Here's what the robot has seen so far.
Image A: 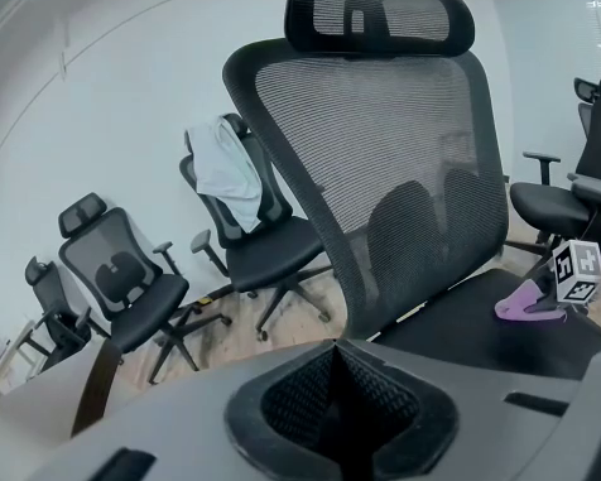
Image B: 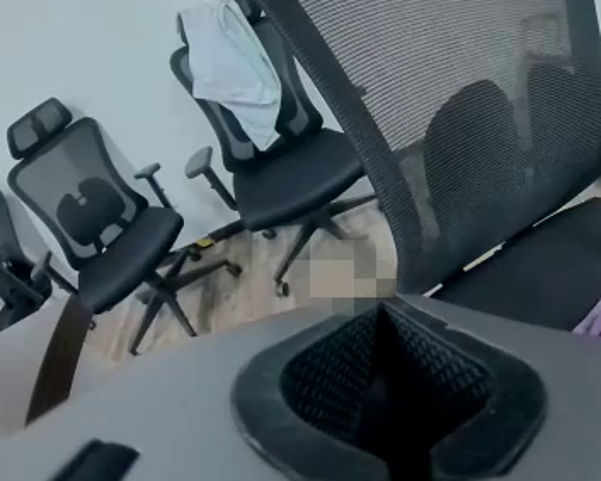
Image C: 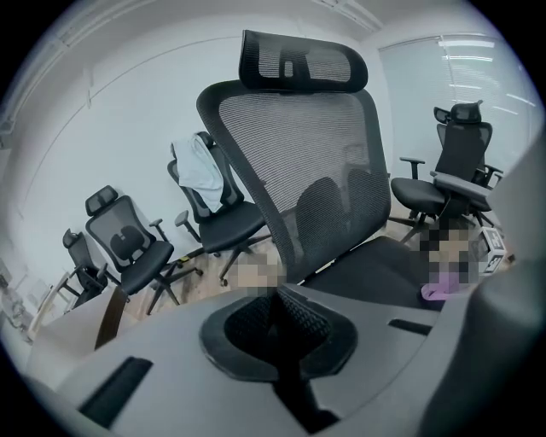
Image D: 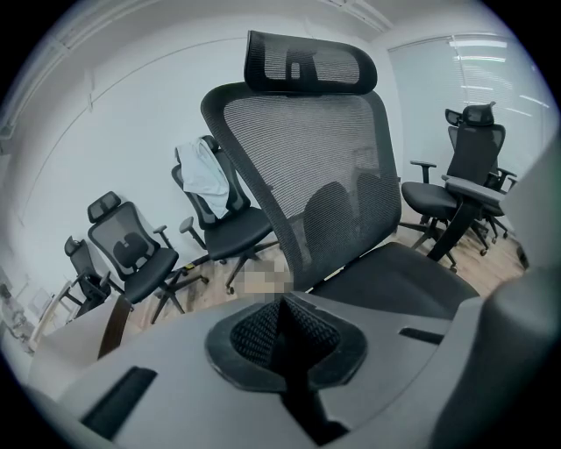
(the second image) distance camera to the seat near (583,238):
28.4 cm
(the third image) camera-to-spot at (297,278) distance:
31.6 cm
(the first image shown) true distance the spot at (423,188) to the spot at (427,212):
4.1 cm
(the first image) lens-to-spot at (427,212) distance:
27.4 cm
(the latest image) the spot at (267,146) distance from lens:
23.2 cm
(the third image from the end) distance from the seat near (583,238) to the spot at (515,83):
32.2 cm
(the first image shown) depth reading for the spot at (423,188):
26.7 cm
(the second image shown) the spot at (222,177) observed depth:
122.7 cm
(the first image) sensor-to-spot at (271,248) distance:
91.9 cm
